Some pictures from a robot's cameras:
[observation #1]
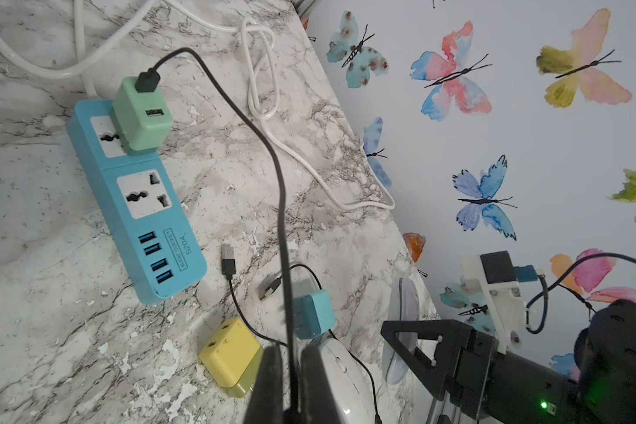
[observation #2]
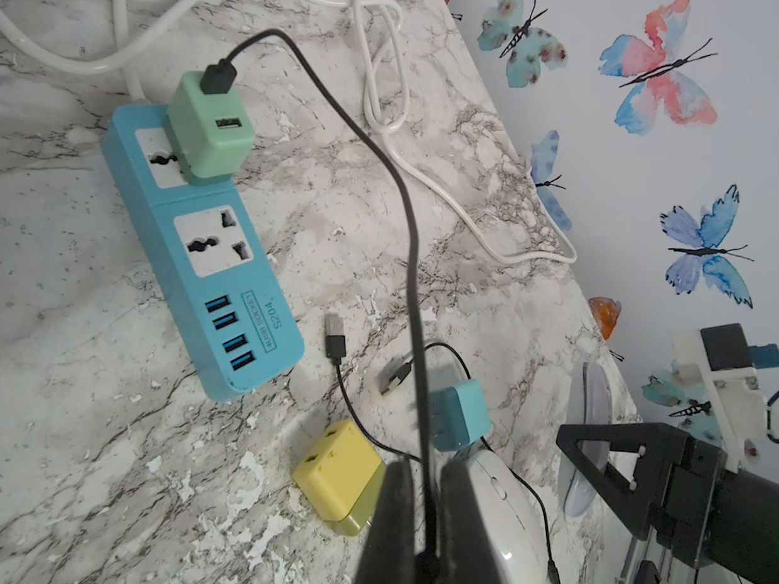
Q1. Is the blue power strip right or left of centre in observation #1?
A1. Left.

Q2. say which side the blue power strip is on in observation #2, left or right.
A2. Left.

